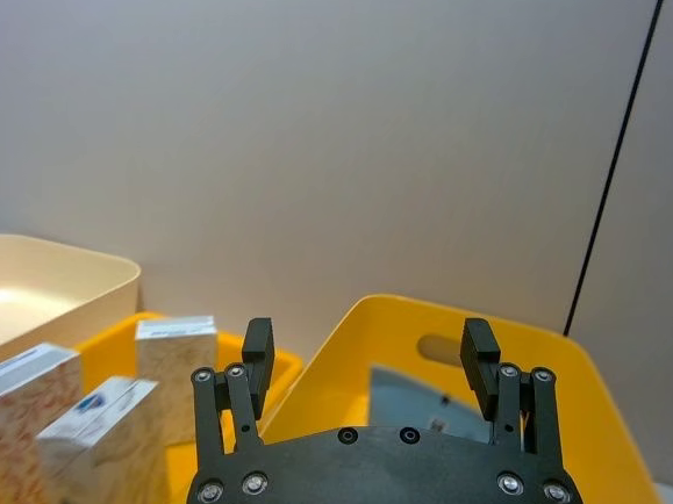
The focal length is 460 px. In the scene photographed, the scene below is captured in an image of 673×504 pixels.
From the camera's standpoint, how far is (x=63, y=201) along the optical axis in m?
0.563

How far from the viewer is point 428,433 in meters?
0.119

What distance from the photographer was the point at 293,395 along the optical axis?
285mm

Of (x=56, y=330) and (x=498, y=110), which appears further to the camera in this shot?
(x=56, y=330)

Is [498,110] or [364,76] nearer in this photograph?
[498,110]

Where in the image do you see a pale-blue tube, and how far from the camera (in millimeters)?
(420, 396), 198 millimeters

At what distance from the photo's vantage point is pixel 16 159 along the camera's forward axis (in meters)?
0.570

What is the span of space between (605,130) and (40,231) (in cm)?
64.6

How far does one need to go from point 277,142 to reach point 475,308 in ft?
0.822

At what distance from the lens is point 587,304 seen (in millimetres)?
398

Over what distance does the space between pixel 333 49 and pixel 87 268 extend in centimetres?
39.5

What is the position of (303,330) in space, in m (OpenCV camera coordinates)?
(-0.035, 0.085, 0.500)

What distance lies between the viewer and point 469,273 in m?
0.425

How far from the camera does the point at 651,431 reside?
1.338 ft

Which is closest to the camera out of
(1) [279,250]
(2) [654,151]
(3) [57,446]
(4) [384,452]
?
(4) [384,452]

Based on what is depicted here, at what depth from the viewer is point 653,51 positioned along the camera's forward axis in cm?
33.3

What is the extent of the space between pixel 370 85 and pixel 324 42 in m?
0.057

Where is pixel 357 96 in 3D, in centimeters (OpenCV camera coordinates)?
(1.9, -14.1, 41.2)
